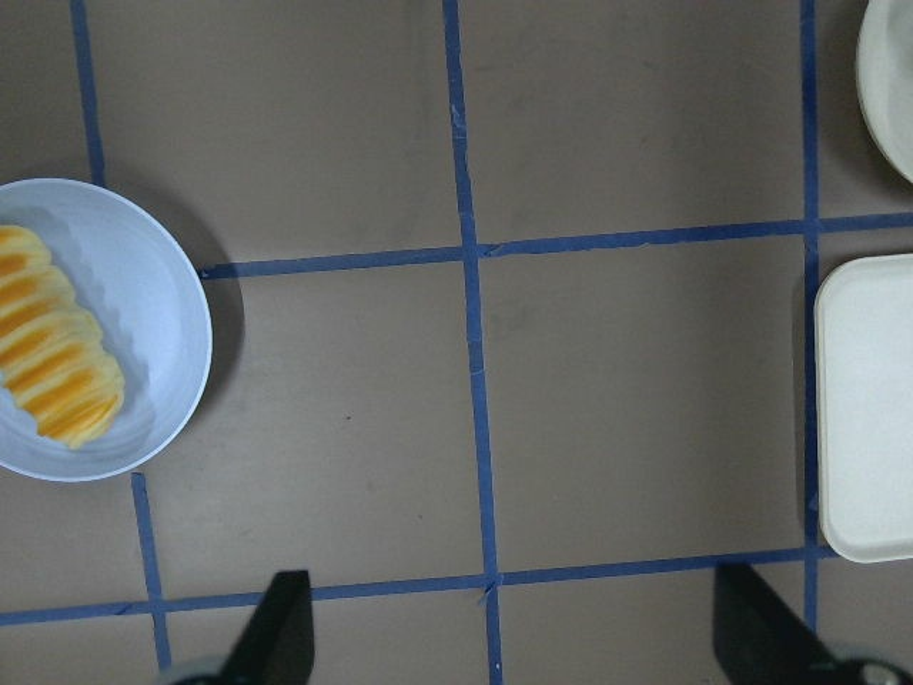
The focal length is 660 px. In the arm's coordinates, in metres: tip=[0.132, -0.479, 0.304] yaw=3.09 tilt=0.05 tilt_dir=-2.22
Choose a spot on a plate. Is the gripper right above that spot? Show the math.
Plate: at (129, 270)
Where the gripper would land: (468, 398)
Error right in the image ≈ -0.228 m
Error up in the image ≈ 0.094 m
Image right, in the arm's axes = (cos(yaw), sin(yaw)) = (cos(3.09), sin(3.09)) = (-0.999, 0.052)
Image up, in the arm's axes = (-sin(yaw), cos(yaw)) = (-0.052, -0.999)
Move = error right · image right + error up · image up = -0.228 · (-0.999, 0.052) + 0.094 · (-0.052, -0.999) = (0.223, -0.106) m
Target = tip + move = (0.132, -0.479) + (0.223, -0.106) = (0.355, -0.585) m
Distance to move = √(0.223² + (-0.106)²) = 0.247 m
Lined up (within 0.02 m)? 0.247 ≥ 0.02, so no
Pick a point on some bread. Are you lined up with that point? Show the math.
Bread: at (62, 377)
Where the gripper would land: (468, 398)
Error right in the image ≈ -0.258 m
Error up in the image ≈ 0.026 m
Image right, in the arm's axes = (cos(yaw), sin(yaw)) = (cos(3.09), sin(3.09)) = (-0.999, 0.052)
Image up, in the arm's axes = (-sin(yaw), cos(yaw)) = (-0.052, -0.999)
Move = error right · image right + error up · image up = -0.258 · (-0.999, 0.052) + 0.026 · (-0.052, -0.999) = (0.256, -0.039) m
Target = tip + move = (0.132, -0.479) + (0.256, -0.039) = (0.388, -0.518) m
Distance to move = √(0.256² + (-0.039)²) = 0.259 m
Lined up (within 0.02 m)? 0.259 ≥ 0.02, so no
